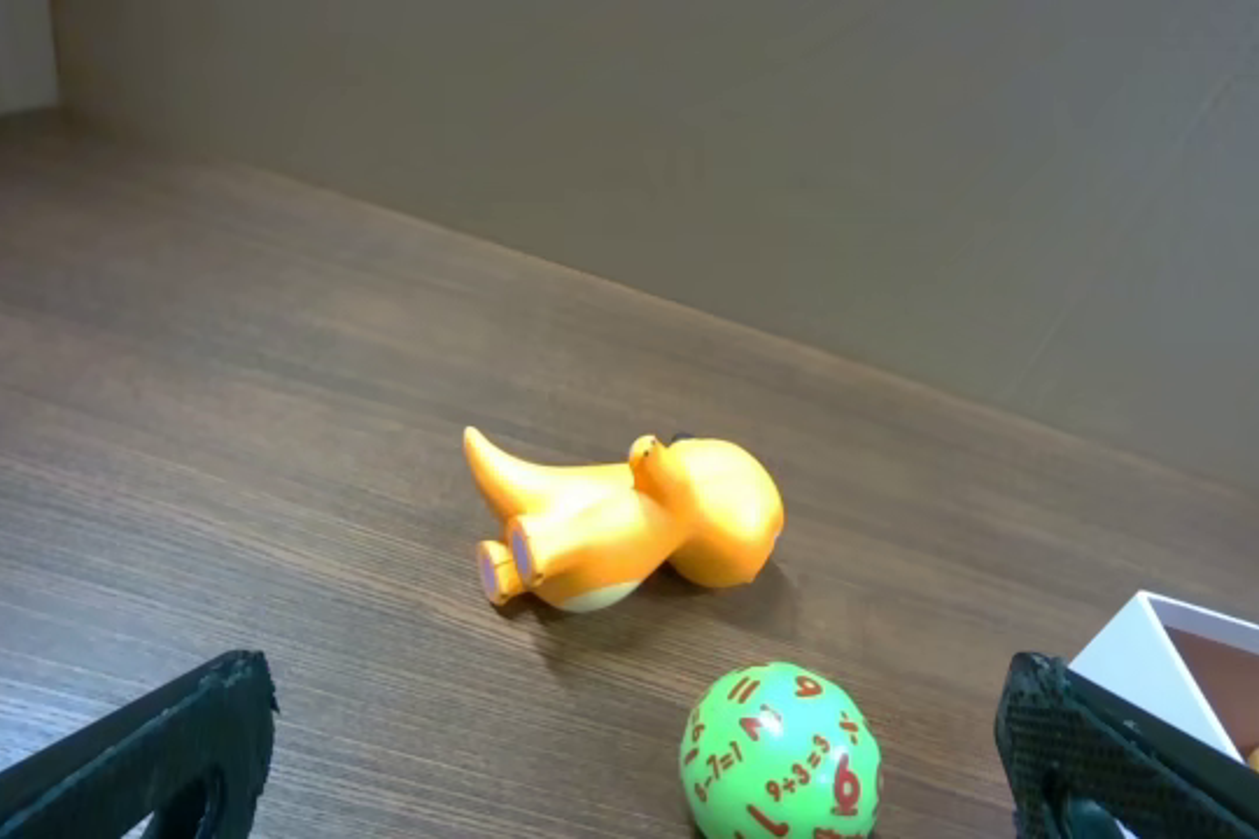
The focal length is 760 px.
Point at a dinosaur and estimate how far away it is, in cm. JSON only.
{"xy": [628, 525], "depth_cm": 29.9}
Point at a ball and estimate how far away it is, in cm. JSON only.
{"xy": [775, 751], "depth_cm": 22.6}
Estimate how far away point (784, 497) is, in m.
0.444
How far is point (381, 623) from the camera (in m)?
0.294
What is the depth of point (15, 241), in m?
0.441
